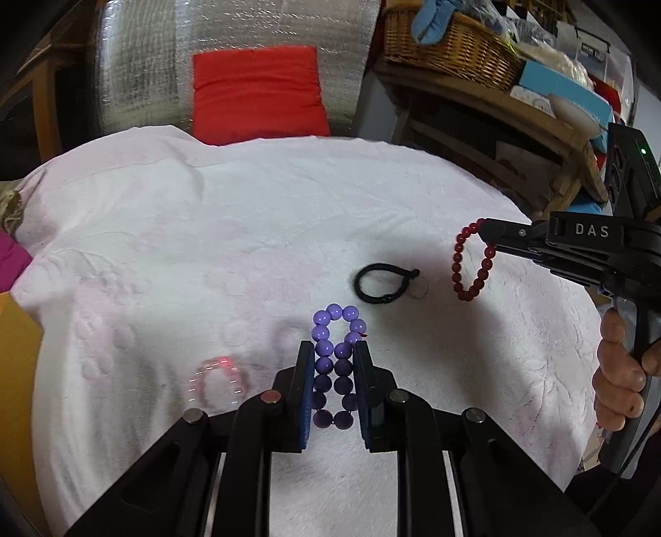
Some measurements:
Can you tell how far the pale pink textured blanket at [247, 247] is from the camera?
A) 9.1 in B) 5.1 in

A

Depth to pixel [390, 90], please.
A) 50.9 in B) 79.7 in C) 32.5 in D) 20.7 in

C

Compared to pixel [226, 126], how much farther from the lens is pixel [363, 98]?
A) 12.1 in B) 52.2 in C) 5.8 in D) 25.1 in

A

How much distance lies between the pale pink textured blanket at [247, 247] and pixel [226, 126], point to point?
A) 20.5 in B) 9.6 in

A

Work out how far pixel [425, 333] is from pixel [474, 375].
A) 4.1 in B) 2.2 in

B

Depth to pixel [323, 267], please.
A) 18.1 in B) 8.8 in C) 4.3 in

B

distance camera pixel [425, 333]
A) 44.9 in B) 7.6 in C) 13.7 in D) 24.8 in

B

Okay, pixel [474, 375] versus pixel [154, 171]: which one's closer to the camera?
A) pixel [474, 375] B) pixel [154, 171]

A

